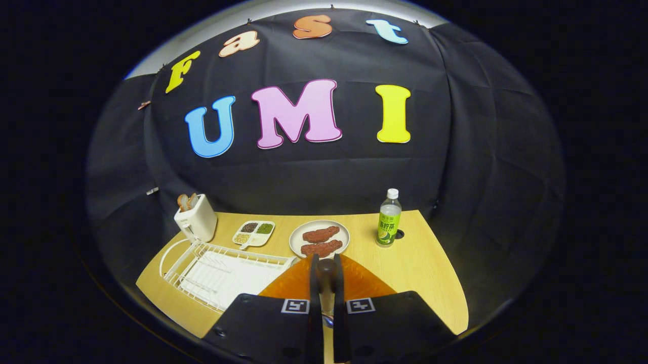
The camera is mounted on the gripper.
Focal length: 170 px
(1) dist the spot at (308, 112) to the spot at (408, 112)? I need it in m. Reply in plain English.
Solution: Around 0.421 m, point to point.
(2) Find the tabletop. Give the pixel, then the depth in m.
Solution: (420, 263), 0.368 m
